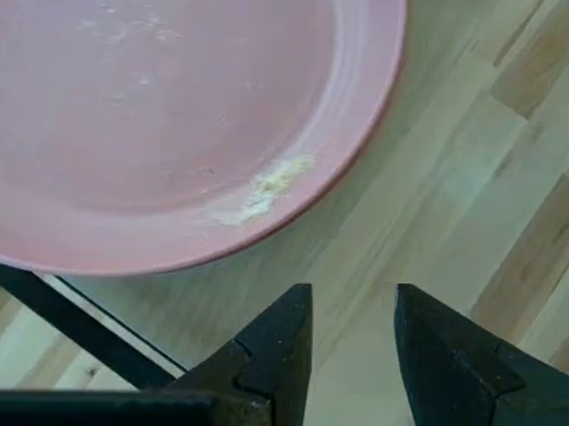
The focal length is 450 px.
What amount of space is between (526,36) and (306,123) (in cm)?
28.0

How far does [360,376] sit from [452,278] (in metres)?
0.10

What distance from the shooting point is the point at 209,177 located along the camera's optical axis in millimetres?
168

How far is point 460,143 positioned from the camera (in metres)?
0.34

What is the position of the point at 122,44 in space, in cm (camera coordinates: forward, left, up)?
(17.8, 6.1, 6.4)

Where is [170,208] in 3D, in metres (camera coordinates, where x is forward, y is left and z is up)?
(0.165, 0.040, 0.002)

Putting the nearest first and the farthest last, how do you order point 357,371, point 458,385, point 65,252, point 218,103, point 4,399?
point 4,399, point 458,385, point 65,252, point 218,103, point 357,371

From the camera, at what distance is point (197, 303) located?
0.35m

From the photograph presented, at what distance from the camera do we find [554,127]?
33.7 centimetres

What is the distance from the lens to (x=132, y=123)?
0.17 meters

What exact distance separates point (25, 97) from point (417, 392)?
167mm

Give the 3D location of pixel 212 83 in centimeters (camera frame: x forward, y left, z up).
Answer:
(17.4, 2.7, 4.9)

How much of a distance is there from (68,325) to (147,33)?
114mm

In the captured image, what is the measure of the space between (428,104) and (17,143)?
0.928ft

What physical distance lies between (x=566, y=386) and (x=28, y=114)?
7.21 inches

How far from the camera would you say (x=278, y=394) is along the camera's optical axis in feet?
0.20

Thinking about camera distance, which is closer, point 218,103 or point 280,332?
point 280,332

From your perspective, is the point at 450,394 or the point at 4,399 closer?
the point at 4,399

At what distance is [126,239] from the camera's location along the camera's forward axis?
0.16 m

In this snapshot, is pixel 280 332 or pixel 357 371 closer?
pixel 280 332

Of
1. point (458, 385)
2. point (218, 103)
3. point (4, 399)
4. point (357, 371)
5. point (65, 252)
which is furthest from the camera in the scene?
point (357, 371)

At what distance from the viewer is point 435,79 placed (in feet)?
1.15

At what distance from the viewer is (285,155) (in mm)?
165
